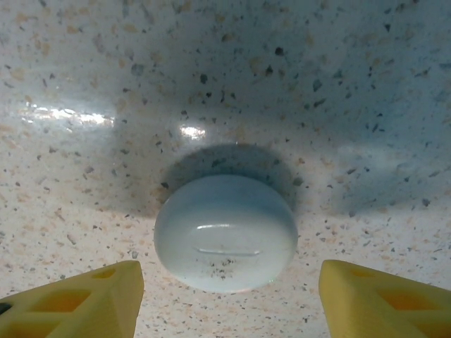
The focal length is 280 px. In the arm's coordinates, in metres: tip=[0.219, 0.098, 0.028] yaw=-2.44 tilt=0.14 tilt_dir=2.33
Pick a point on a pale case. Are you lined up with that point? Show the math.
Pale case: at (225, 233)
Where the gripper would land: (230, 274)
Gap right in the picture ≈ -0.002 m
Gap up in the picture ≈ 0.020 m
Picture right, in the arm's axes = (cos(yaw), sin(yaw)) = (cos(-2.44), sin(-2.44)) = (-0.764, -0.645)
Picture up, in the arm's axes = (-sin(yaw), cos(yaw)) = (0.645, -0.764)
Move = gap right × picture right + gap up × picture up = -0.002 × (-0.764, -0.645) + 0.020 × (0.645, -0.764) = (0.014, -0.014) m
New position = tip + move = (0.219, 0.098) + (0.014, -0.014) = (0.233, 0.084) m
Length of the move = √(0.014² + (-0.014)²) = 0.01980 m
Lined up (within 0.02 m)? 0.01980 < 0.02, so yes
